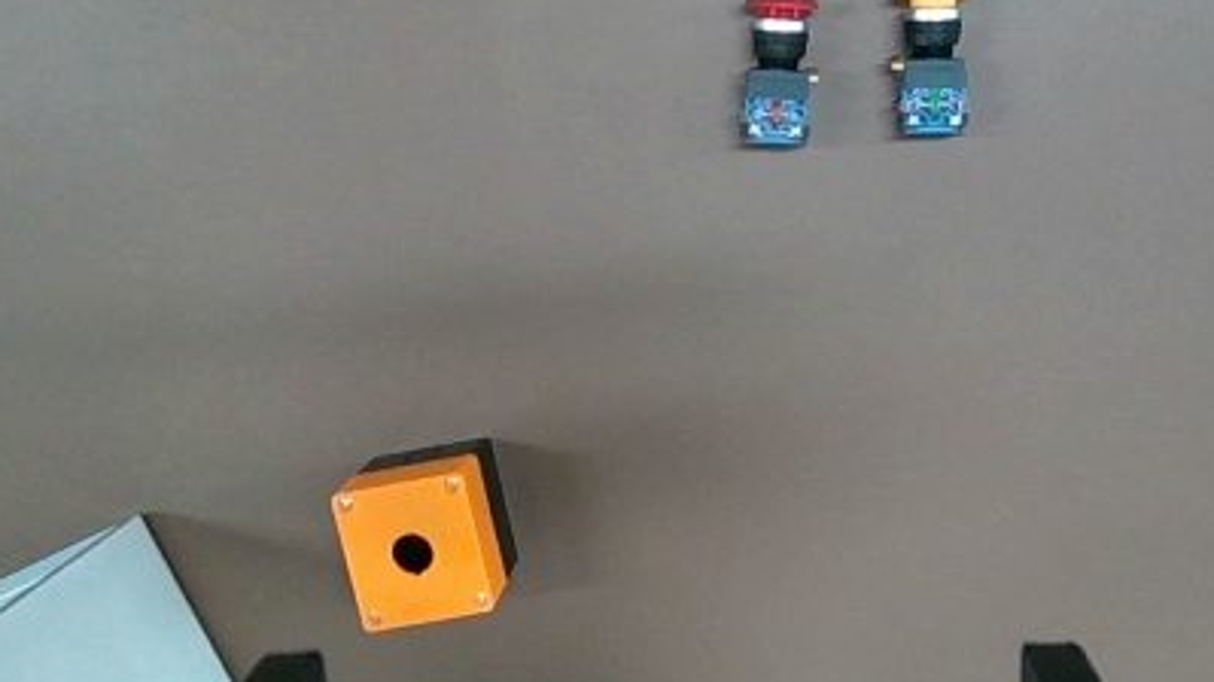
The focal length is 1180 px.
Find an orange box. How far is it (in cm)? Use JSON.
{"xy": [424, 522], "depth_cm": 61.0}
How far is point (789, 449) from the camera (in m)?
0.67
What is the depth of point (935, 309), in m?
0.65
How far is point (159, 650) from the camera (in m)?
0.63
